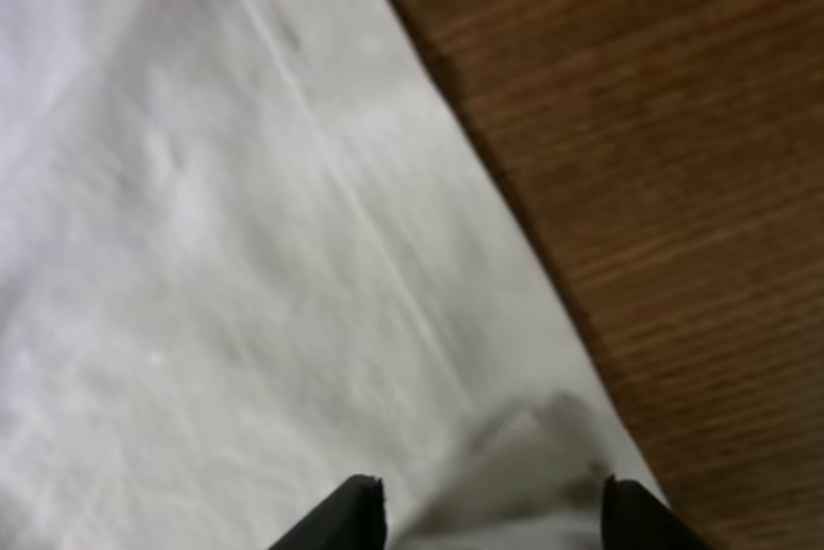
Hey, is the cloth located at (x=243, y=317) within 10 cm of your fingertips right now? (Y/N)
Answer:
Y
